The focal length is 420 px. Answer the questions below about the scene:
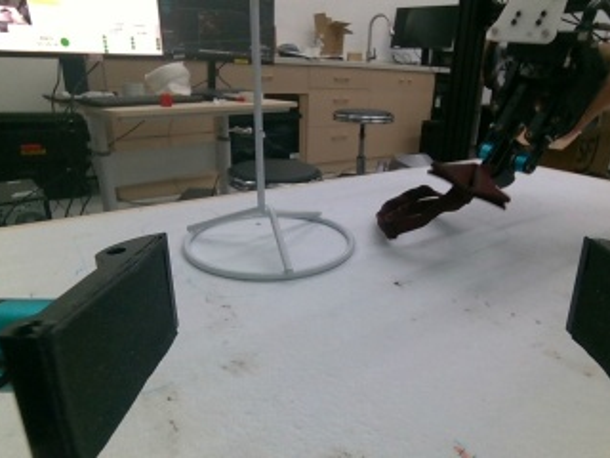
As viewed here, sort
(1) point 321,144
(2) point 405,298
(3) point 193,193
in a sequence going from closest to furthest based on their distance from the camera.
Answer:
1. (2) point 405,298
2. (3) point 193,193
3. (1) point 321,144

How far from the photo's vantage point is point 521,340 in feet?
0.73

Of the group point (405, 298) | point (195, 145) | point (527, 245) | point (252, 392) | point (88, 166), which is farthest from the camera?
point (88, 166)

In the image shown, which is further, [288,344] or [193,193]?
[193,193]

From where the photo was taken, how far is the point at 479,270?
304mm

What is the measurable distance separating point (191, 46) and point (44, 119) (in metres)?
1.13

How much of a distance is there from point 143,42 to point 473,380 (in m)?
1.77

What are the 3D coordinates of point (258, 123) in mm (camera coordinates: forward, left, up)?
(309, 34, 78)

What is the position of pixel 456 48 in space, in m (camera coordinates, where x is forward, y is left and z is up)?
(1.422, -0.534, 0.635)

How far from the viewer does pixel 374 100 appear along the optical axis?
3.29 meters

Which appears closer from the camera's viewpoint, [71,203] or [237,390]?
[237,390]

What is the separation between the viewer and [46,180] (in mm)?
2501

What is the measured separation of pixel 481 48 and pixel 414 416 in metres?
1.52

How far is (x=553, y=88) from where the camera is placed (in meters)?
0.34

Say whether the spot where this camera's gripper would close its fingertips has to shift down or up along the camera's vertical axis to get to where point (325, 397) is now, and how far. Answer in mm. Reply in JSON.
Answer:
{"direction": "down", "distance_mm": 68}

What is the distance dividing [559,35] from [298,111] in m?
2.78

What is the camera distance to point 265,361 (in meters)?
0.21

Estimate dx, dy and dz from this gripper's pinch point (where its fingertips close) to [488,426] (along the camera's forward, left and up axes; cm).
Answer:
(5.6, -6.1, -7.6)

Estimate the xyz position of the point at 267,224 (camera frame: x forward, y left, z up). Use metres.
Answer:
(0.390, 0.034, 0.004)

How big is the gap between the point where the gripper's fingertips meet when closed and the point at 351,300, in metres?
0.15

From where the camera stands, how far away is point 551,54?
311mm

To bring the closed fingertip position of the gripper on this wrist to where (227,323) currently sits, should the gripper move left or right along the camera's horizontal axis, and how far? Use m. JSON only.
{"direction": "left", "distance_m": 0.060}

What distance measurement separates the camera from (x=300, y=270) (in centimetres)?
29.1

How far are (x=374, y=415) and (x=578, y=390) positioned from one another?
0.10 m

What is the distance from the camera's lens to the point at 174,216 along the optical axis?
0.40m

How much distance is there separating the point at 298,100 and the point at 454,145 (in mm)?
1649

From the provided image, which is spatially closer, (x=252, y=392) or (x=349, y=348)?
(x=252, y=392)
